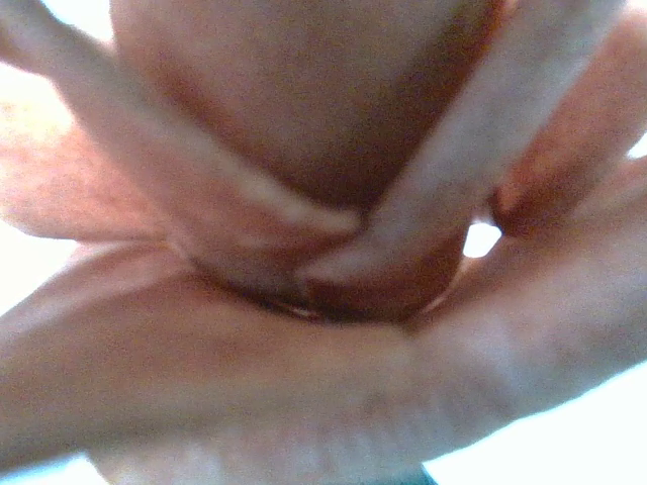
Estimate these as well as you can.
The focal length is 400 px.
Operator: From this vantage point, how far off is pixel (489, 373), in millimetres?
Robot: 71 millimetres.
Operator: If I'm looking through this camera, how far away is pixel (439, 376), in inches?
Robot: 2.8 inches.
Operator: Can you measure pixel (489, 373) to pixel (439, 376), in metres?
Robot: 0.009 metres.
